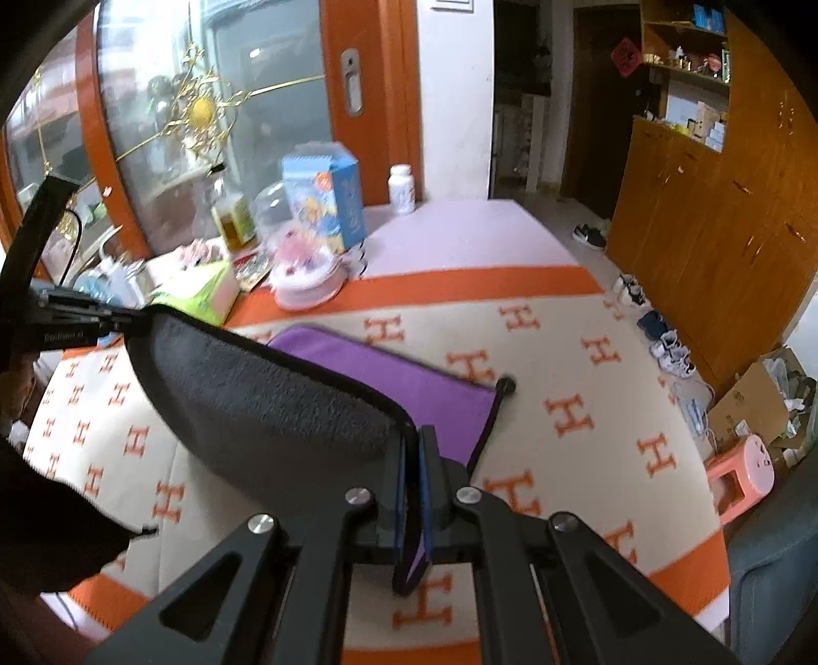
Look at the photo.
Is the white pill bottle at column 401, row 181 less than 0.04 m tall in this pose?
nope
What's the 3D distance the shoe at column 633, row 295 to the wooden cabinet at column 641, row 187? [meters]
My estimate is 0.697 m.
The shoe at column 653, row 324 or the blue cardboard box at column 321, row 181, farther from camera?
I think the shoe.
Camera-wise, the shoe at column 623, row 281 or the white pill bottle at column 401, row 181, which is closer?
The white pill bottle is nearer the lens.
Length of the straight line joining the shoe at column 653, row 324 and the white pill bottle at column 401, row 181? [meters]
Straight line: 1.598 m.
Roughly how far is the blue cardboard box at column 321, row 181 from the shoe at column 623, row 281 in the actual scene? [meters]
1.838 m
